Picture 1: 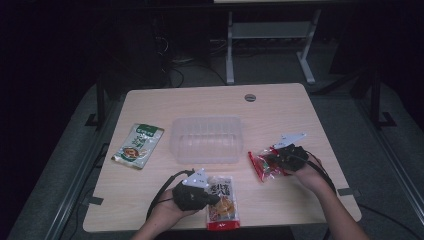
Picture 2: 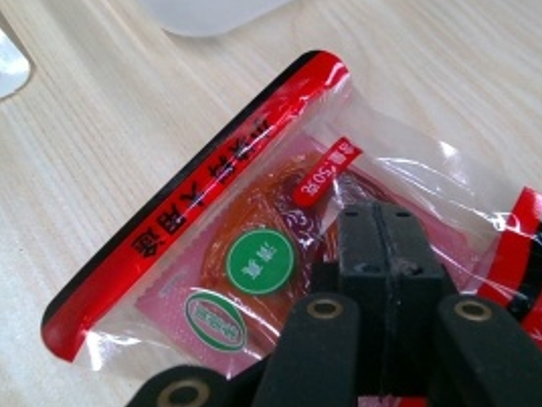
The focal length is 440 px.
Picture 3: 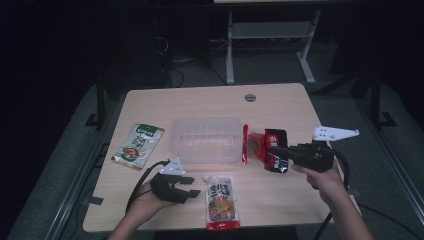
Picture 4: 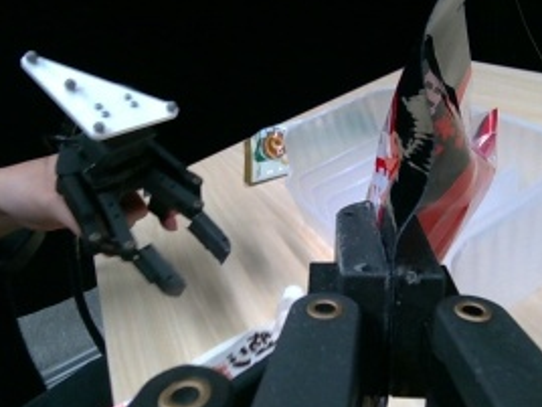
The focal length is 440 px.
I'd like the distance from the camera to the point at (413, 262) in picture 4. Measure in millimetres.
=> 75 mm.
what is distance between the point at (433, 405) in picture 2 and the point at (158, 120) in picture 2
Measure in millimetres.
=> 126 mm.
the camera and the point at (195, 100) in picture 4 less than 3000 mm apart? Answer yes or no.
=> Yes.
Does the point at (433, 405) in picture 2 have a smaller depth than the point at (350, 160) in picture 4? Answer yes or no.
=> Yes.
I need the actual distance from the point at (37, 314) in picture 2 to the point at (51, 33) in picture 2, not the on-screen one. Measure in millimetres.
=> 104 mm.
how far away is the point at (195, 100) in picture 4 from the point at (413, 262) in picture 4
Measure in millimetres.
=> 1157 mm.
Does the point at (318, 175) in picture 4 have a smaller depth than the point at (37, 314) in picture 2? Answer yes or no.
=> No.
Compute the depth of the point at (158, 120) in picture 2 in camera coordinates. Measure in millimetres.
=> 157 mm.
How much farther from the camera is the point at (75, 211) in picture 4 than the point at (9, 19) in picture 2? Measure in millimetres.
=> 150 mm.
